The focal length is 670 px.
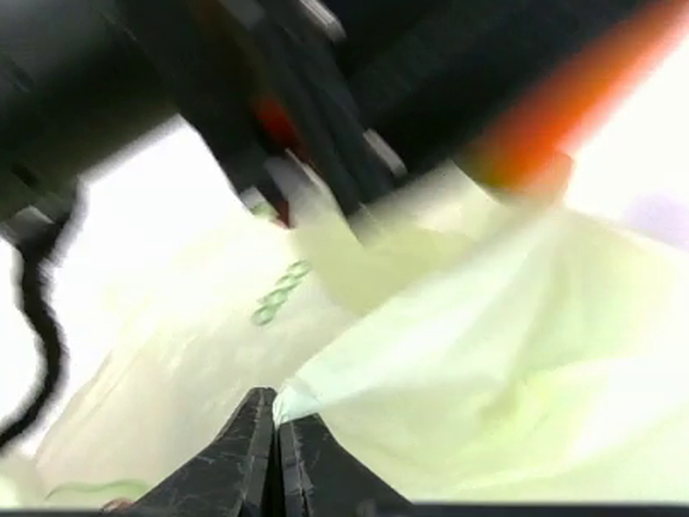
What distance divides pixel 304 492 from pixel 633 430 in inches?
8.64

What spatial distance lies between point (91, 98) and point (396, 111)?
60mm

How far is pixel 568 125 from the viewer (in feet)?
0.55

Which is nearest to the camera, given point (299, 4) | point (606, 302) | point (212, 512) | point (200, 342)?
point (212, 512)

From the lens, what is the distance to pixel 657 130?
32.1 centimetres

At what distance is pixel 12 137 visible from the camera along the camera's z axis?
0.13 m

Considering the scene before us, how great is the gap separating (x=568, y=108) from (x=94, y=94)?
10.5cm

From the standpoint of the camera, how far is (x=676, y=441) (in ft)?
0.86

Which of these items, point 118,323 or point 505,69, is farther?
point 118,323

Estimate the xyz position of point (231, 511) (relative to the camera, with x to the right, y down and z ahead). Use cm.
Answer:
(-1.3, 3.0, 7.6)

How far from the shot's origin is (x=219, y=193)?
0.39 meters

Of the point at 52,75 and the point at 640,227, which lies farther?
the point at 640,227

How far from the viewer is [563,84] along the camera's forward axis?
13.9 centimetres

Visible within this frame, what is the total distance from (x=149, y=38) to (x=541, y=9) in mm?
71

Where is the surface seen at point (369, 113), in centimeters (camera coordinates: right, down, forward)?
(0.4, -2.6, 12.6)

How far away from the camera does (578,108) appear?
0.16 m

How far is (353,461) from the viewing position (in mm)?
97

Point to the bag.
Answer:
[503,362]
